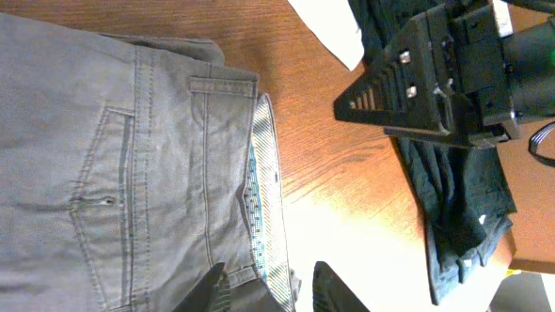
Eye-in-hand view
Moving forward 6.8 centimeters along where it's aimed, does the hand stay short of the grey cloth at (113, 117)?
yes
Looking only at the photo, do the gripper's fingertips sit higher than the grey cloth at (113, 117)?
no
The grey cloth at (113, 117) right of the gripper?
no
